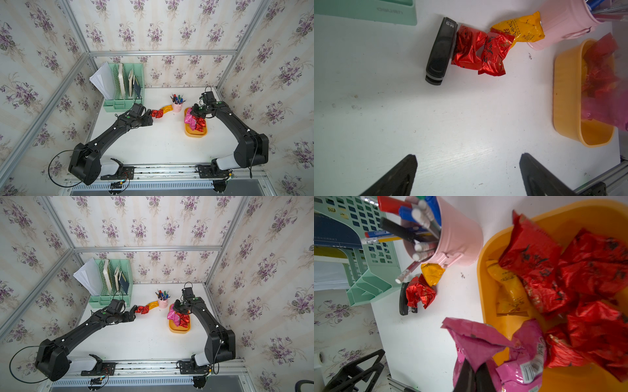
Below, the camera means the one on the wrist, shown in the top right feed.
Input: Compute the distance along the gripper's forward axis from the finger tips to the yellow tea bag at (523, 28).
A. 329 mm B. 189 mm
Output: B
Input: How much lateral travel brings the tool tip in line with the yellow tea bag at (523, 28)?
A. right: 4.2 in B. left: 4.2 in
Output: A
